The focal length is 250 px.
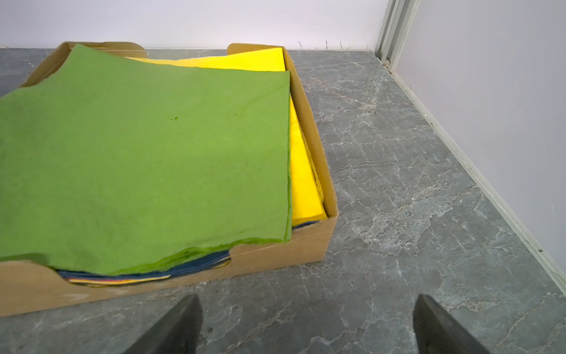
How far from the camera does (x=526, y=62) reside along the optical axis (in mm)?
225

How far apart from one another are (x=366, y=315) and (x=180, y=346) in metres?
0.117

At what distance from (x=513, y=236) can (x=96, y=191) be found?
12.41 inches

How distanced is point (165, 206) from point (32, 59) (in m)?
0.330

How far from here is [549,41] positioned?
20.5cm

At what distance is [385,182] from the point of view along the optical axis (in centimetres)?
23.1

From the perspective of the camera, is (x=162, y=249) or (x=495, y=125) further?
(x=495, y=125)

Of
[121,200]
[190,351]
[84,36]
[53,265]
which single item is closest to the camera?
[190,351]

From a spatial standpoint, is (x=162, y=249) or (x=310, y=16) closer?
(x=162, y=249)

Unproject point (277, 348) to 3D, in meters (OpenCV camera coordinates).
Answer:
(-0.002, 0.095, 0.152)

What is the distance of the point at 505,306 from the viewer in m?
0.166

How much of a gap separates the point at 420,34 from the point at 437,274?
346 mm

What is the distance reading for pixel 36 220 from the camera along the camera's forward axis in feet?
0.467

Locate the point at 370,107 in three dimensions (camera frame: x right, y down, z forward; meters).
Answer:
(0.114, -0.084, 0.307)

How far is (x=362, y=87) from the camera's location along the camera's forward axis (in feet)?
1.102

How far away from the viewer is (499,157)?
0.841 feet

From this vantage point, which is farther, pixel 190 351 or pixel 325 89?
pixel 325 89

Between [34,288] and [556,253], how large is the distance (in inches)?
14.76

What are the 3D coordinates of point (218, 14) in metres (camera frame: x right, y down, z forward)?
(-0.095, -0.231, 0.379)

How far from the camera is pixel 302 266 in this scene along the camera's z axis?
0.595 ft

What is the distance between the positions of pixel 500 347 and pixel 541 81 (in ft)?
0.744

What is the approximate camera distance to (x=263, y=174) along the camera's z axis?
17.5 cm

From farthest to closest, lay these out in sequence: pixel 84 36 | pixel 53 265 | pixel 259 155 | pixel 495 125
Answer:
pixel 84 36, pixel 495 125, pixel 259 155, pixel 53 265
